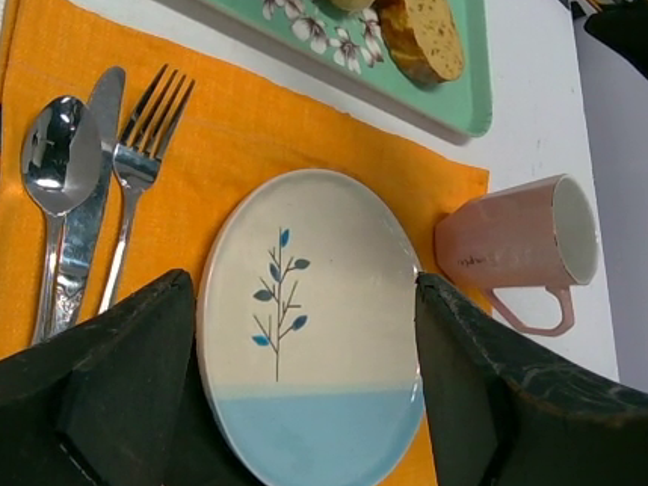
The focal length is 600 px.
[request] Estimate the distance between the camera and the spot at pixel column 293, row 279. Use meters.
[reply] 0.370 m
[request] Which sits in front relative to the camera, the spot at pixel column 612, row 266 or the spot at pixel column 101, row 245?
[reply] the spot at pixel column 101, row 245
[request] Checking: how far is the spot at pixel column 92, row 452 from my camera right now (meters)?
[reply] 0.086 m
[request] What's the depth of the spot at pixel column 114, row 417 in this frame (meters)?
[reply] 0.094 m
[request] Which of the spot at pixel column 559, row 376 or the spot at pixel column 222, row 41 is the shorter distance from the camera?
[reply] the spot at pixel column 559, row 376
